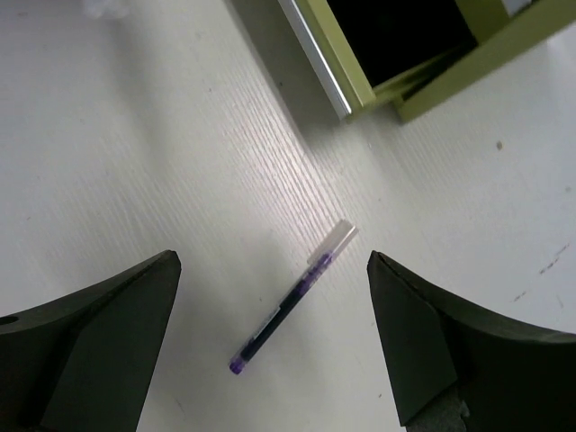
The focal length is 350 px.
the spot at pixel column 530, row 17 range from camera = 14.5 centimetres.
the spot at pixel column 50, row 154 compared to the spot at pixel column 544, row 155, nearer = The spot at pixel column 50, row 154.
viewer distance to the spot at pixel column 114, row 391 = 9.6 centimetres.
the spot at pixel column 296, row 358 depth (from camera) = 27.0 centimetres.
